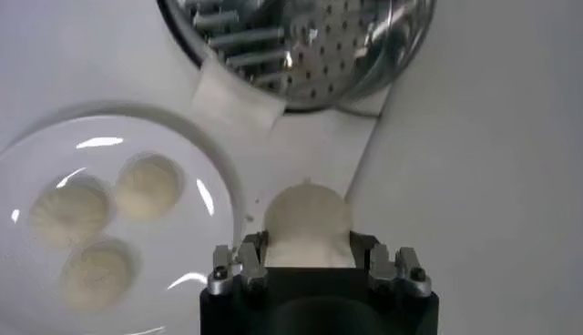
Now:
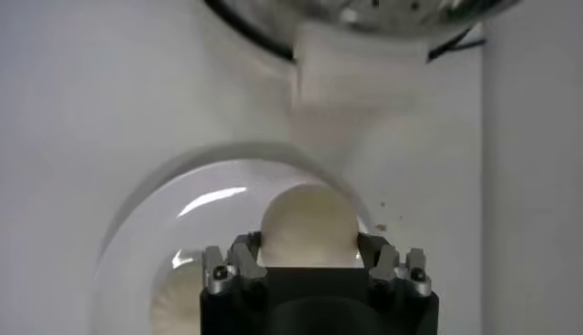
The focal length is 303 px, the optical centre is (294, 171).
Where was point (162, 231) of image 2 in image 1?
[67, 153]
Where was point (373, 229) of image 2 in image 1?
[242, 219]
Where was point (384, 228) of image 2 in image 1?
[252, 219]
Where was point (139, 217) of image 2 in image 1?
[51, 134]
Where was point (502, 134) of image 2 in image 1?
[365, 184]
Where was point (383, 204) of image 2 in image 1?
[257, 200]
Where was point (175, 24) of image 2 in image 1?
out of view
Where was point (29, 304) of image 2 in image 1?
out of view
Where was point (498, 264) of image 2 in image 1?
hidden
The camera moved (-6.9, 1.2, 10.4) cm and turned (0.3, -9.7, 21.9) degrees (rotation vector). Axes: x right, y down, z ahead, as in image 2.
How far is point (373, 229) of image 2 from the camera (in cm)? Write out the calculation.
Match in image 1: (242, 219)
Lens distortion: small
Without the rotation = (242, 219) rotated by (-0.3, 9.7, -21.9) degrees = (314, 226)
Parallax in x = 314 - 373 = -59 px
Pixels from centre = 314 - 294 = 20 px
Depth = (focal length × move right - pixels from centre × move ahead) / parallax = (303 × (-6.9) - 20 × 10.4) / (-59) = (-2090.7 - 208) / (-59) = -2298.7 / (-59) = 39.0 cm
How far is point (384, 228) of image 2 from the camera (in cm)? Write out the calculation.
Match in image 1: (252, 219)
Lens distortion: small
Without the rotation = (252, 219) rotated by (-0.3, 9.7, -21.9) degrees = (323, 223)
Parallax in x = 323 - 384 = -61 px
Pixels from centre = 323 - 294 = 29 px
Depth = (focal length × move right - pixels from centre × move ahead) / parallax = (303 × (-6.9) - 29 × 10.4) / (-61) = (-2090.7 - 301.6) / (-61) = -2392.3 / (-61) = 39.2 cm
